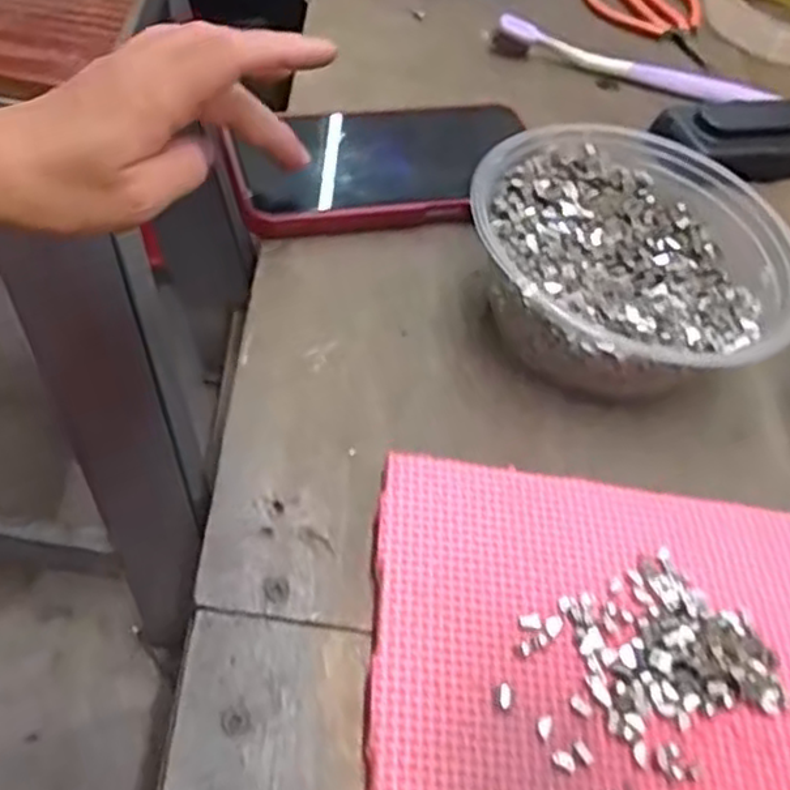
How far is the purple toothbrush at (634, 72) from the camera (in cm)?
53.2
